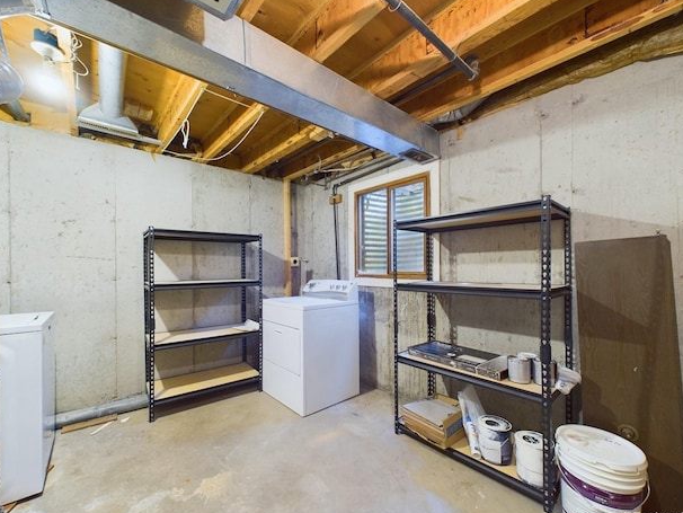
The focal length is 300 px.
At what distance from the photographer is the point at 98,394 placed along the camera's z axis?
99.6 inches

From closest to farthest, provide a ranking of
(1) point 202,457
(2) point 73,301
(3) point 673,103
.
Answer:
(3) point 673,103, (1) point 202,457, (2) point 73,301

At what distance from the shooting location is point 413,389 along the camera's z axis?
2.69 meters

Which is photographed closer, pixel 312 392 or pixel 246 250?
pixel 312 392

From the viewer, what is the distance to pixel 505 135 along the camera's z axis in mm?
2140

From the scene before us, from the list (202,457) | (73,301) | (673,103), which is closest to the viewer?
(673,103)

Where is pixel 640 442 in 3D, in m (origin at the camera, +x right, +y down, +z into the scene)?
(1.49, 0.93, 1.52)

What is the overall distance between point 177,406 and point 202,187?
2.13 metres

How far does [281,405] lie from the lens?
2.66 meters

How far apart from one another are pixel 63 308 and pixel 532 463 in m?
3.45

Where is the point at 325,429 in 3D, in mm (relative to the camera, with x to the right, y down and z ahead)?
(-129, 1311, 2270)

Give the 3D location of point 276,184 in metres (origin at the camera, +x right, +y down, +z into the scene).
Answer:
(-0.81, -0.89, 3.67)

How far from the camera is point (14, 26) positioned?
5.65 feet

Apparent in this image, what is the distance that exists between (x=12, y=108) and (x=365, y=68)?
2795 millimetres

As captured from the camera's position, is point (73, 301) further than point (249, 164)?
No

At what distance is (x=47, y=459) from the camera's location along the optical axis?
182cm

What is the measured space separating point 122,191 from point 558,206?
3.37 metres

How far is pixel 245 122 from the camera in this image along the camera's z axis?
2307mm

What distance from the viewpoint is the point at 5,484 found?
1.52 m

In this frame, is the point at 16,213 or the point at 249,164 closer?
the point at 16,213

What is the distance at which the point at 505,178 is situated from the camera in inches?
84.4

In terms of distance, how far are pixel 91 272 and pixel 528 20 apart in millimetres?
3579

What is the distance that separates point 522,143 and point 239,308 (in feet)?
9.96
